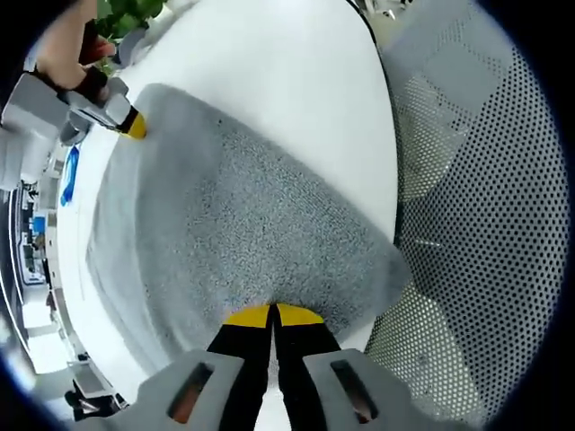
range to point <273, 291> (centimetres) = 11.4
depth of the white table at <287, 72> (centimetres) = 12.7
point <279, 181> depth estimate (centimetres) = 11.8
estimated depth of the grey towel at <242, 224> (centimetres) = 12.1
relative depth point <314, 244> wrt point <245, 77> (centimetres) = -2.6
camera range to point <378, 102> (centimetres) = 10.8
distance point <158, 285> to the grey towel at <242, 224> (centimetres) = 10.2
